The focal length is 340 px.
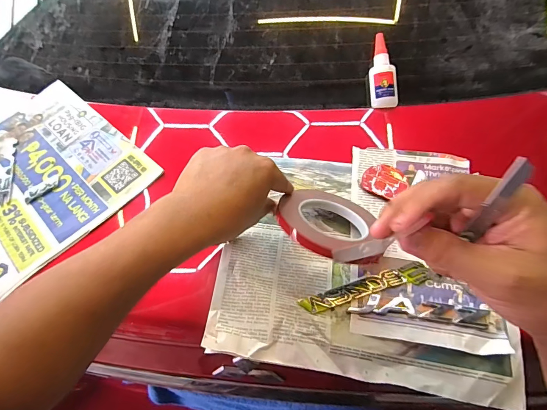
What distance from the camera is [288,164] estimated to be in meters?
0.479

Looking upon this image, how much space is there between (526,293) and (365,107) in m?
0.396

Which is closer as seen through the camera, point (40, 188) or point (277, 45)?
point (40, 188)

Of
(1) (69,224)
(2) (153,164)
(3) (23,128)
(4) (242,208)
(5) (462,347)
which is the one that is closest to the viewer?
(4) (242,208)

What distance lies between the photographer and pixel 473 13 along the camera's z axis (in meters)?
0.582

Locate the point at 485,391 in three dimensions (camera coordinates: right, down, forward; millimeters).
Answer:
(201, 179, 340)

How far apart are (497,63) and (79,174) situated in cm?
68.2

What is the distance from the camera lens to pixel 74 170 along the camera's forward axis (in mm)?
482

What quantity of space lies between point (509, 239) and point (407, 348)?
179mm

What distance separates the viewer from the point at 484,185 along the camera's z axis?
21.4 cm

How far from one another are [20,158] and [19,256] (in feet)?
0.599

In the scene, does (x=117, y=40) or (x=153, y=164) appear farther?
(x=117, y=40)

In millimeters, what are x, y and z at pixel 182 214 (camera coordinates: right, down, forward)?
(-78, 8, 282)

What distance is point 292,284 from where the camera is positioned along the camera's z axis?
0.385 meters

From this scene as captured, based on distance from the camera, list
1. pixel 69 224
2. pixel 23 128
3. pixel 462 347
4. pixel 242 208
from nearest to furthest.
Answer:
pixel 242 208, pixel 462 347, pixel 69 224, pixel 23 128

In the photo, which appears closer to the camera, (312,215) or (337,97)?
(312,215)

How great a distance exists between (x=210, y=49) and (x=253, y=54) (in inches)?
2.96

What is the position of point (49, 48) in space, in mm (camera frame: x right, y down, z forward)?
(-426, -297, 602)

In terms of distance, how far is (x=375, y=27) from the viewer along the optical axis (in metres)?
0.562

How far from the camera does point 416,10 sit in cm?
57.4

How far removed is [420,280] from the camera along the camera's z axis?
38.9 cm

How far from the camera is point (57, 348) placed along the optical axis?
240 mm

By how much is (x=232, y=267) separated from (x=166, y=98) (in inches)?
13.15
